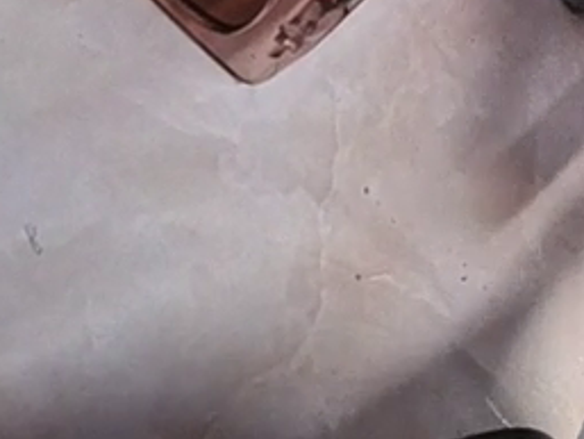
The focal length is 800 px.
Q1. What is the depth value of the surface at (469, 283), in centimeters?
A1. 18

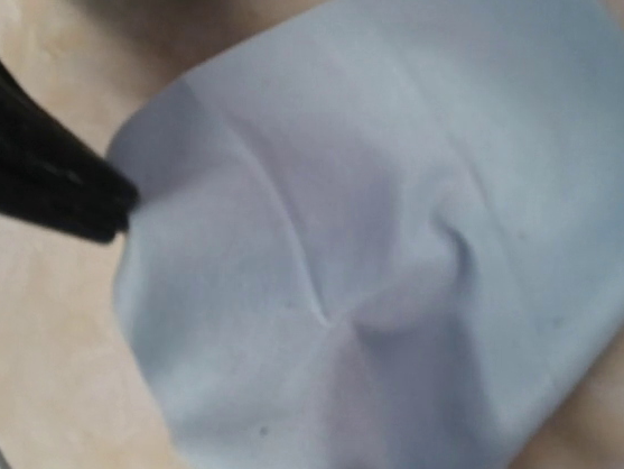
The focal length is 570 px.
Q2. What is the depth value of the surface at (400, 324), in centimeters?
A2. 11

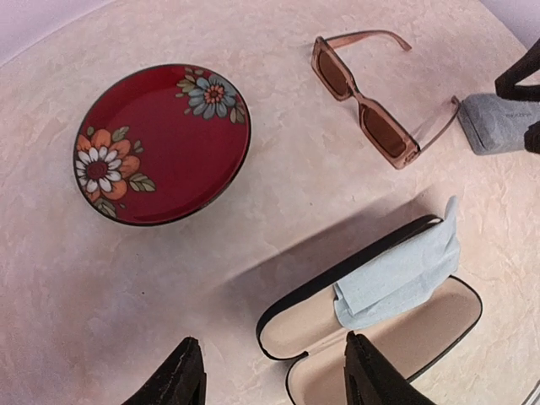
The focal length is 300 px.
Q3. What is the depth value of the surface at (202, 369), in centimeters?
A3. 10

